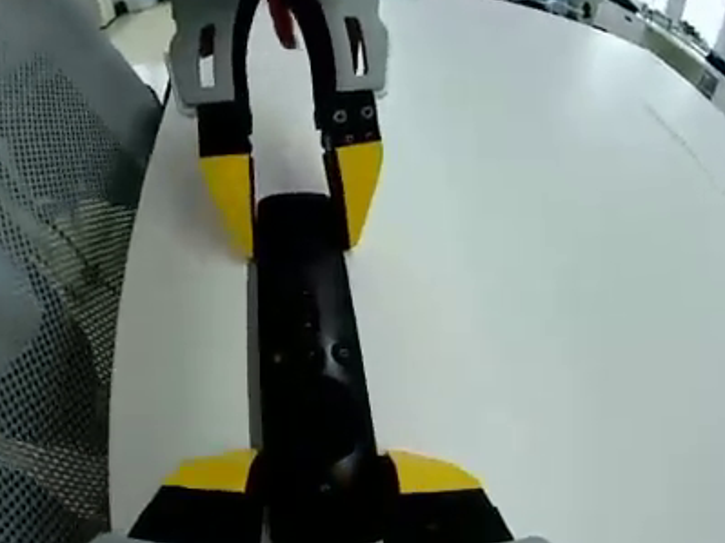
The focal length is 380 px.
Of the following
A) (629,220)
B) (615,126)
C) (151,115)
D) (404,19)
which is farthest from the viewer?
(404,19)

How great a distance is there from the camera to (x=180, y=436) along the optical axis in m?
0.12

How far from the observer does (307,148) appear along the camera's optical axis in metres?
0.23

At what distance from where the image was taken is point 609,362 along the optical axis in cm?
15.7

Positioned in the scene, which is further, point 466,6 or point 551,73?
point 466,6

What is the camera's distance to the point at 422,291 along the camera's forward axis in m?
0.17

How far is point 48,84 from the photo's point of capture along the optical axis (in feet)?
0.52

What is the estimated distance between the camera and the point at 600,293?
18.2 cm

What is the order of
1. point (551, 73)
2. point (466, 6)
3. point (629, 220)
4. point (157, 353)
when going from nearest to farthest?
point (157, 353)
point (629, 220)
point (551, 73)
point (466, 6)

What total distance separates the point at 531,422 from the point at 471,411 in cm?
2.8

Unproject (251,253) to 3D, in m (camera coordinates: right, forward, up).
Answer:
(-0.049, 0.166, 0.008)

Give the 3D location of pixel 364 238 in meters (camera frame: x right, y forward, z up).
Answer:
(0.001, 0.188, 0.016)

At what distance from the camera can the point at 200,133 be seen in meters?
0.14

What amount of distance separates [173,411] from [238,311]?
5.1 centimetres

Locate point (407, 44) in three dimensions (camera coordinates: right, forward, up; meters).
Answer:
(0.056, 0.368, 0.250)

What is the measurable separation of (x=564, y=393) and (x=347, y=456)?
0.10 meters

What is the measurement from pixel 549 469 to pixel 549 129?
0.873 feet

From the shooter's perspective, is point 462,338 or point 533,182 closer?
point 462,338

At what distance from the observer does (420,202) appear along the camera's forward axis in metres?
0.21

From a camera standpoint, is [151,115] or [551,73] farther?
[551,73]

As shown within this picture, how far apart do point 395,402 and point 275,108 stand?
0.729ft

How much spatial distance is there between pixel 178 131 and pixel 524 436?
0.28 m

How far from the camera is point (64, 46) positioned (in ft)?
0.54
